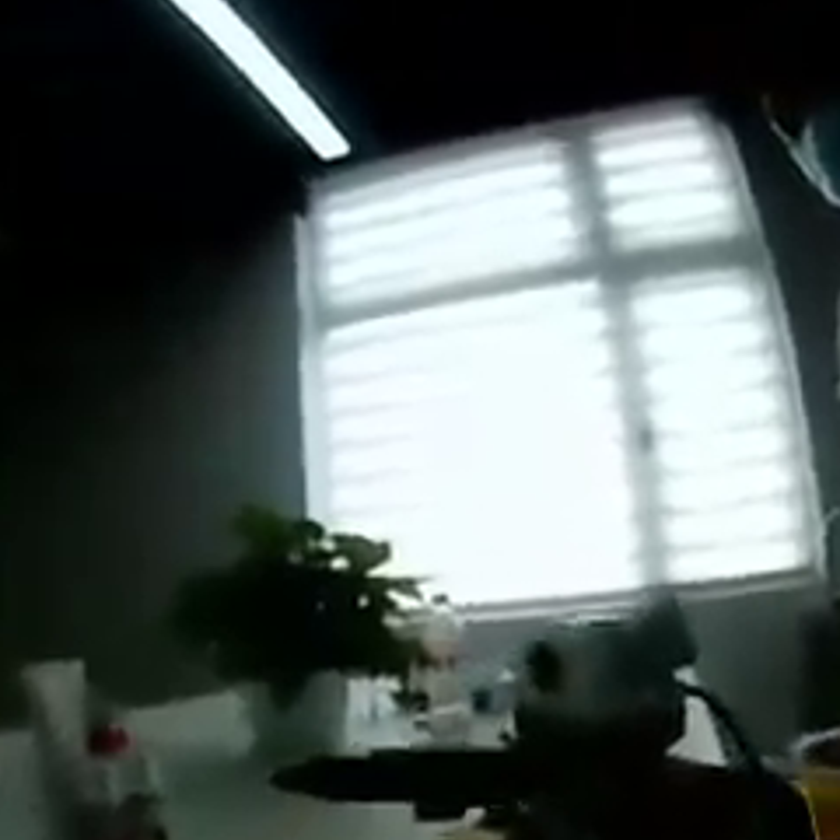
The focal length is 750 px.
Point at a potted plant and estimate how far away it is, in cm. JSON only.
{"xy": [302, 610], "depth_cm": 102.1}
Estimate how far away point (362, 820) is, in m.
0.68
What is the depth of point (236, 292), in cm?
290.1
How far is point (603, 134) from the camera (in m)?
2.51
